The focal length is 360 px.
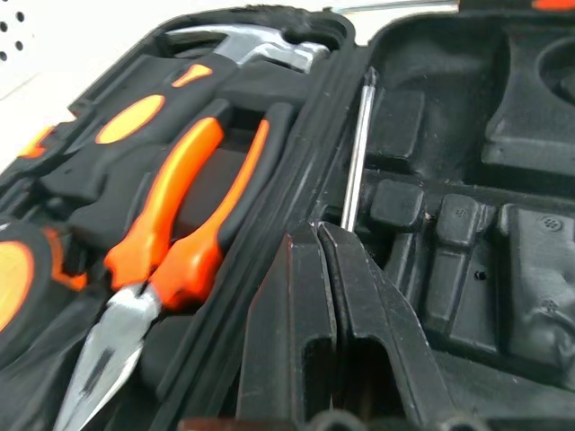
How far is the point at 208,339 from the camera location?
0.105m

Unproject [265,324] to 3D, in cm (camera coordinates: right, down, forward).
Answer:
(-0.4, 1.8, 6.1)

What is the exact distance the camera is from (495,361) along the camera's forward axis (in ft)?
0.328

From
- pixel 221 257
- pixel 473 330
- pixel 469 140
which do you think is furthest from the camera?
pixel 469 140

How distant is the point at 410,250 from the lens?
0.389 ft

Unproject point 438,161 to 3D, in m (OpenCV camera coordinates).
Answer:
(0.066, -0.024, 0.153)

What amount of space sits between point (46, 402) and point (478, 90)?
21.2 cm

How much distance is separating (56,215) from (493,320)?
176 millimetres

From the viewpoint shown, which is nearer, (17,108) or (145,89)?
(145,89)

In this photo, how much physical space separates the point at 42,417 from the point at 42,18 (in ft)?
0.939

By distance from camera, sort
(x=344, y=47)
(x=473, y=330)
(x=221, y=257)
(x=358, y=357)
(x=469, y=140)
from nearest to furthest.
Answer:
(x=358, y=357) → (x=473, y=330) → (x=221, y=257) → (x=469, y=140) → (x=344, y=47)

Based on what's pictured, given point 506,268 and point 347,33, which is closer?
point 506,268

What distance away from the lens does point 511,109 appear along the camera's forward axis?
0.143m

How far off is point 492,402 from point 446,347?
0.017 meters

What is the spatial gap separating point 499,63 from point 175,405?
19.8 centimetres

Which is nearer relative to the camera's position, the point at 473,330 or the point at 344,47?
the point at 473,330

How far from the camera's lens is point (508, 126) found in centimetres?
13.9

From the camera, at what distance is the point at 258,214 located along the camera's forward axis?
0.424 ft

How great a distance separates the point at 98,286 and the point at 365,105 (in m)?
0.131

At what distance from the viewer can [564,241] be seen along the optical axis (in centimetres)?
10.8

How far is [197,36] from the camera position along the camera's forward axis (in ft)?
0.714

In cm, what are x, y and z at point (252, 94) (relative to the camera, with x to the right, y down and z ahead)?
(-1.7, -6.0, 17.4)

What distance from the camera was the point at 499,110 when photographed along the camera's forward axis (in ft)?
0.472
